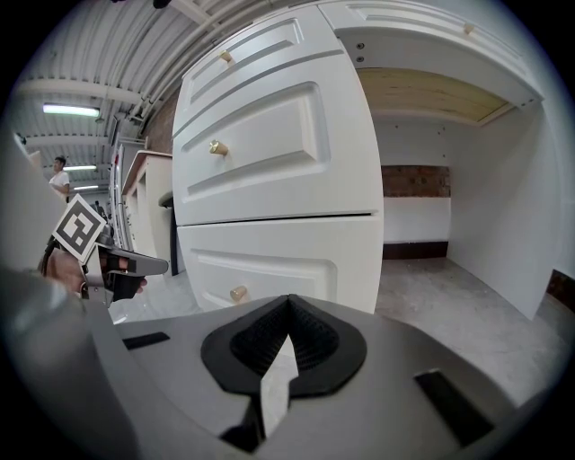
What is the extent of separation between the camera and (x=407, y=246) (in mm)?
580

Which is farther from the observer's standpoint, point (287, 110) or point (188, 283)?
point (188, 283)

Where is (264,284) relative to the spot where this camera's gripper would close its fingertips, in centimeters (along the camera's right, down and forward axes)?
(-2.8, 2.8, 8.1)

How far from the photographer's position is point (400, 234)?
0.601 metres

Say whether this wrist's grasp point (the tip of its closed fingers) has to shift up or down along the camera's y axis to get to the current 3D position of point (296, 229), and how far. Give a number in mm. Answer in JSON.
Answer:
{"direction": "up", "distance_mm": 52}

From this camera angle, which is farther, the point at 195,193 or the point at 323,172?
the point at 195,193

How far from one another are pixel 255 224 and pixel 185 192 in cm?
19.1

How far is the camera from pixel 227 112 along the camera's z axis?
6.58 inches

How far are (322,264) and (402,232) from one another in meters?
0.715

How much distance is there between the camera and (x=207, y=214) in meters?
0.211

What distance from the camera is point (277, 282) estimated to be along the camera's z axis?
179 mm

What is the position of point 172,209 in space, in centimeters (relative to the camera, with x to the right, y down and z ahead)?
(-71.2, -11.7, 67.8)

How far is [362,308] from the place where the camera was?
0.140 metres

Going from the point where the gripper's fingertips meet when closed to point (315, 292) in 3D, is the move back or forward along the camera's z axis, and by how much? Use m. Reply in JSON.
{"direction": "forward", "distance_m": 0.055}

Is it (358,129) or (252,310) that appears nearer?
(252,310)

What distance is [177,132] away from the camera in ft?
0.730

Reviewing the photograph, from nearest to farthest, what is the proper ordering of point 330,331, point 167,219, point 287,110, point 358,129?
point 330,331, point 358,129, point 287,110, point 167,219

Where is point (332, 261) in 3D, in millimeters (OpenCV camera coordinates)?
(50, 37, 146)

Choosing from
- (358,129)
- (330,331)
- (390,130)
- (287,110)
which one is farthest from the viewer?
(390,130)

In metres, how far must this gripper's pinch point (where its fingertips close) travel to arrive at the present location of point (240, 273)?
0.120

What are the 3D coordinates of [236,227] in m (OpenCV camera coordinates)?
(-0.074, -0.002, 0.188)

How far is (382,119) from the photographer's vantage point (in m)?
0.504

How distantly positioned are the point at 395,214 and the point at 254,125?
75.7cm

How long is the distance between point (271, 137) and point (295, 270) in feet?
0.561

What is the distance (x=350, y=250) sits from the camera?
5.37 inches

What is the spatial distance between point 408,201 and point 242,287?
828 millimetres

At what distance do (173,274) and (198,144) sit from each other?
2.717 feet
